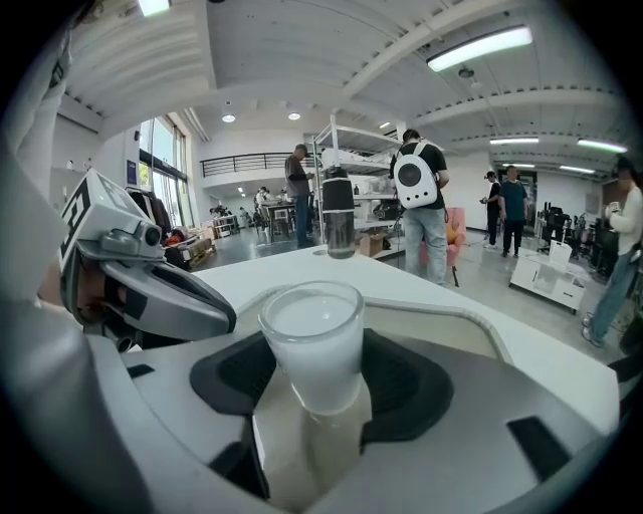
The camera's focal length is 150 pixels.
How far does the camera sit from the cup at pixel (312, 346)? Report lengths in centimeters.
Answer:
6.0
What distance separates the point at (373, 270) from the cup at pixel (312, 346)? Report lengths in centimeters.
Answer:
31.8
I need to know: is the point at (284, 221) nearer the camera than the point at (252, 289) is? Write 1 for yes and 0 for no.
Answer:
0
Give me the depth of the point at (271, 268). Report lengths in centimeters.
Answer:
42.6
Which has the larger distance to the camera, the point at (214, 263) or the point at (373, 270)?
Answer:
point at (214, 263)
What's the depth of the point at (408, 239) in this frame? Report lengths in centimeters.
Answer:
136.9
